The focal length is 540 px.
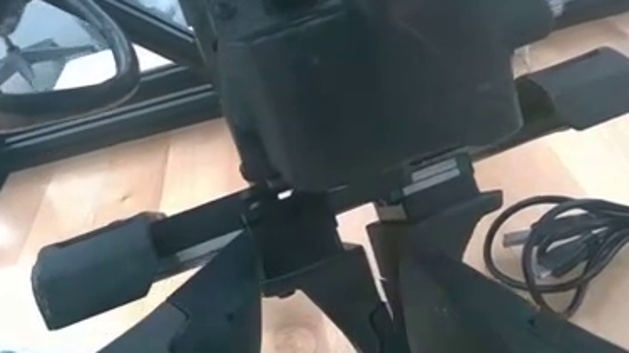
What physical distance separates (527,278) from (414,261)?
14.2cm

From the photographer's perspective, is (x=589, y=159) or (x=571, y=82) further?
(x=589, y=159)

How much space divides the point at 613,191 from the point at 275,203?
7.98 inches

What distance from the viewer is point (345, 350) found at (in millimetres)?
237

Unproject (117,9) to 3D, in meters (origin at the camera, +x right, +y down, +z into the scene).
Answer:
(-0.129, -0.110, 0.353)

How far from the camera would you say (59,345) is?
0.903 ft

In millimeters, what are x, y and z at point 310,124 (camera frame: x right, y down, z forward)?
(-1, -10, 100)

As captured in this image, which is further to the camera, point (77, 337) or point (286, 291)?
point (77, 337)

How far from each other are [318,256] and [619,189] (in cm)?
19.6

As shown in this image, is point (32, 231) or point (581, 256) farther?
point (32, 231)

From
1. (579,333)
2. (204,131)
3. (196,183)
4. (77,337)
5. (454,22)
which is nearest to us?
(579,333)

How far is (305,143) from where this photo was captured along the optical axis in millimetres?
102

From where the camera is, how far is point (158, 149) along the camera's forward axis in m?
0.395

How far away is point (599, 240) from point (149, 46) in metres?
0.294

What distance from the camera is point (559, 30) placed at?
393 mm

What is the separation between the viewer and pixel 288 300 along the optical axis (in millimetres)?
265

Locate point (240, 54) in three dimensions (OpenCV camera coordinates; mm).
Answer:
(-14, -23, 104)

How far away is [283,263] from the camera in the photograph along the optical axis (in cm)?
14.3

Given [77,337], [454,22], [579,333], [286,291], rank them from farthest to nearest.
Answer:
1. [77,337]
2. [286,291]
3. [454,22]
4. [579,333]

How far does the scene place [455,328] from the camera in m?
0.082

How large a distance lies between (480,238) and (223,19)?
19.2 cm

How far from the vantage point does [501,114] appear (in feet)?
0.344

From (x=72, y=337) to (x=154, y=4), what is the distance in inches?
8.56
